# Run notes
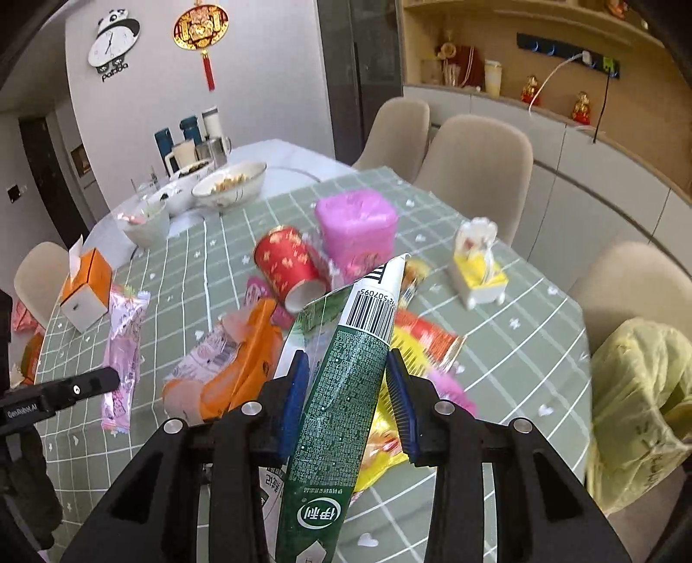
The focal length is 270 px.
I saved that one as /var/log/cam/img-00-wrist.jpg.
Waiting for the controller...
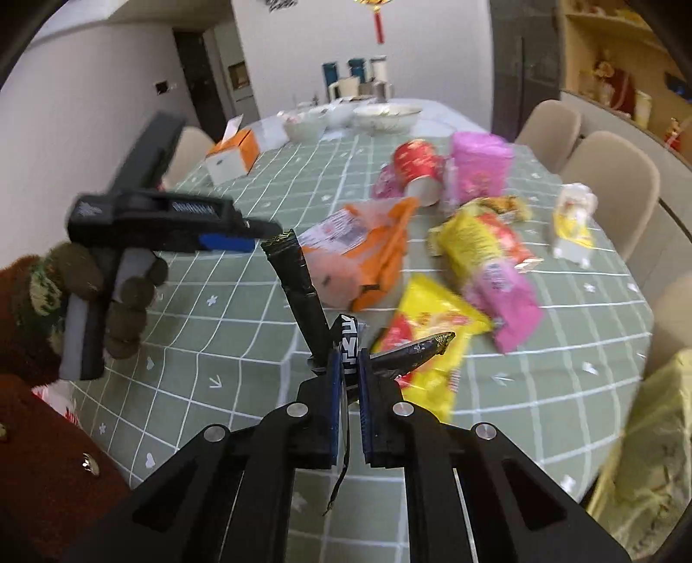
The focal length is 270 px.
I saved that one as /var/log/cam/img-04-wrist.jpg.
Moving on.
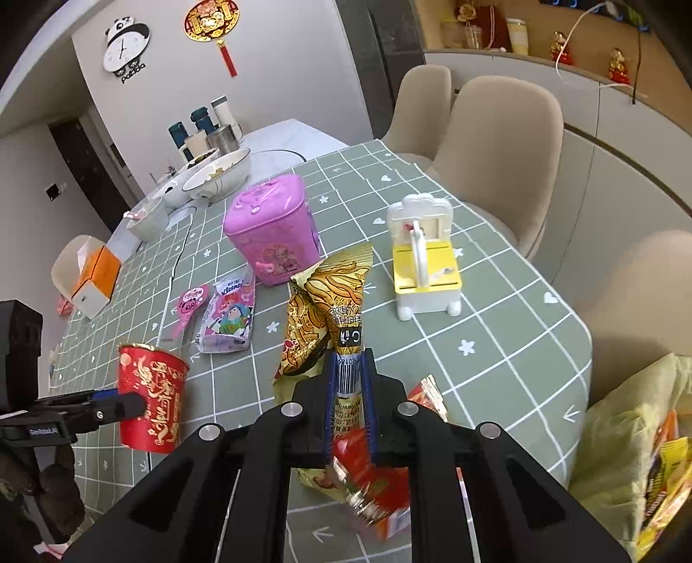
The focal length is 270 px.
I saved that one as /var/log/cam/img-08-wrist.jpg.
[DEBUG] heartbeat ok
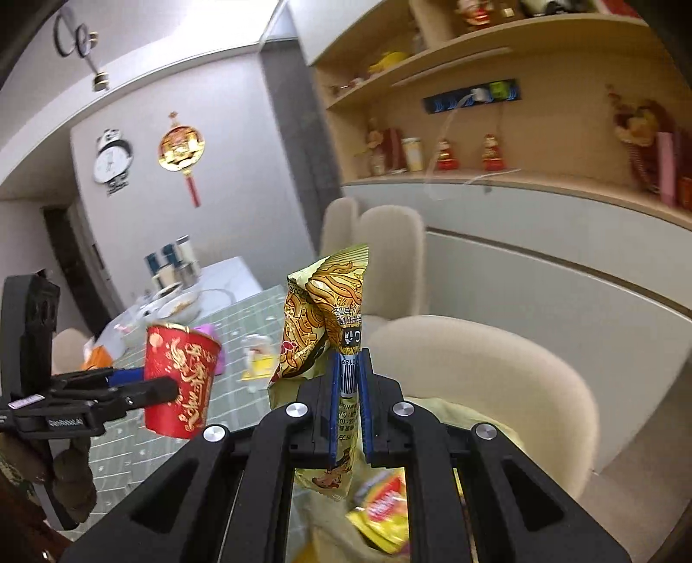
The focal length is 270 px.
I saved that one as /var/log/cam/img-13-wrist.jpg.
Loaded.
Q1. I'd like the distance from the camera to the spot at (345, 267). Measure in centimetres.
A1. approx. 12.7 cm

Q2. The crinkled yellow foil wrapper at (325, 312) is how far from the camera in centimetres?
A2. approx. 11.9 cm

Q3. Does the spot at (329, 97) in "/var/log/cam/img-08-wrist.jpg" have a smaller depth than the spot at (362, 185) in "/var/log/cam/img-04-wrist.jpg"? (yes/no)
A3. no

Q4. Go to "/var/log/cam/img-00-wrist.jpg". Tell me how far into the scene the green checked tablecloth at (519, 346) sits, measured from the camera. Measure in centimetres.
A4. approx. 24.5 cm

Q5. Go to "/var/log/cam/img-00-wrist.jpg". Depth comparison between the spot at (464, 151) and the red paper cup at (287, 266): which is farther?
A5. the spot at (464, 151)

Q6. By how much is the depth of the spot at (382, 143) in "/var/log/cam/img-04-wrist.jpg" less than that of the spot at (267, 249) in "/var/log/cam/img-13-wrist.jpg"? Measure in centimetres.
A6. 171.7 cm

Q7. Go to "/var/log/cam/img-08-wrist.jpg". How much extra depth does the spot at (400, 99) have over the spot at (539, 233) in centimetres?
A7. approx. 46.0 cm

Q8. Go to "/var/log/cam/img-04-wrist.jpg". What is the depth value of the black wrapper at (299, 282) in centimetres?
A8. approx. 12.0 cm

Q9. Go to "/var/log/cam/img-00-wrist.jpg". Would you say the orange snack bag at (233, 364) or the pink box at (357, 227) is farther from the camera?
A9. the pink box

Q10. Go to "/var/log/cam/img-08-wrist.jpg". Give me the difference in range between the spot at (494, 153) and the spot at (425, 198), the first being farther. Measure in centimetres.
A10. approx. 41.4 cm

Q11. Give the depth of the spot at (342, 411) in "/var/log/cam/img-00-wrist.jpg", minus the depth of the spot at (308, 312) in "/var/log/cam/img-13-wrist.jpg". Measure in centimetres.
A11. -3.0 cm

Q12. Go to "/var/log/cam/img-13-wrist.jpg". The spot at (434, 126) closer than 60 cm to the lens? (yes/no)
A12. no

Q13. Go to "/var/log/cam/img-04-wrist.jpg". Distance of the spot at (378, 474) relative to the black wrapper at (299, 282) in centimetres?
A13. approx. 13.8 cm

